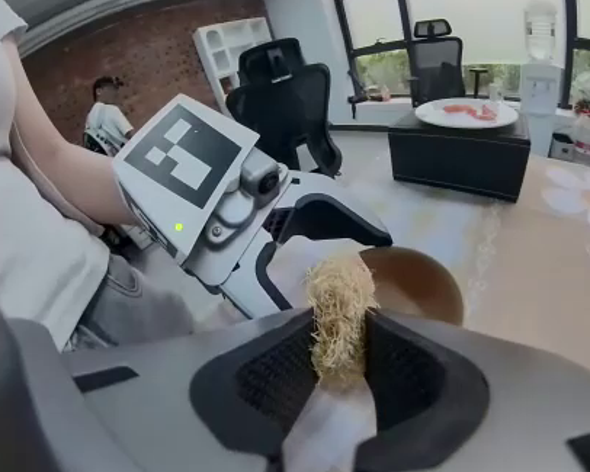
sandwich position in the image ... can't see any sandwich
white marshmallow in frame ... no
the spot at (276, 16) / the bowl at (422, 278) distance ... 3.69 m
